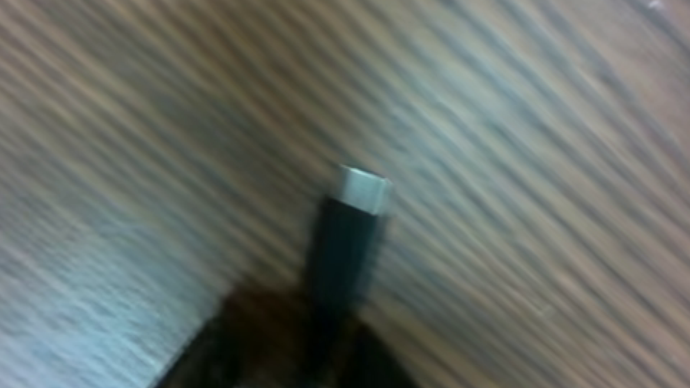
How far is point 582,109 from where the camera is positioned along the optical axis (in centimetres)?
9.8

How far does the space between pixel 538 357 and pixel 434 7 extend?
0.08 meters

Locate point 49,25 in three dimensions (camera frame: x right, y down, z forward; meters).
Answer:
(-0.058, -0.033, 0.084)

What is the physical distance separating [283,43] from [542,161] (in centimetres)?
5.8

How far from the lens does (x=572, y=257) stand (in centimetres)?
10.4

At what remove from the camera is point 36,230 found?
0.09m

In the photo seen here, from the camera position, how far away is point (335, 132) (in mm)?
94

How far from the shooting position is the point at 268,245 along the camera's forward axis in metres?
0.10

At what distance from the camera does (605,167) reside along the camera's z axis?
3.98 inches

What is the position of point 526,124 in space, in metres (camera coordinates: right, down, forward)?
(0.037, -0.014, 0.098)

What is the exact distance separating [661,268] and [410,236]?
55mm

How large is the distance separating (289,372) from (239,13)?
75 mm

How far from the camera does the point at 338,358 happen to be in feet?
0.33

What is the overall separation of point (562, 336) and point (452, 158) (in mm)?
47

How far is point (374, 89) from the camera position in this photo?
0.09m

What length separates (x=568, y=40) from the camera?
9.6cm

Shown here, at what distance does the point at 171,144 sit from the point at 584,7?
0.09m

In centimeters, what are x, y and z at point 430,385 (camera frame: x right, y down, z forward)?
(1.8, 4.2, 10.6)
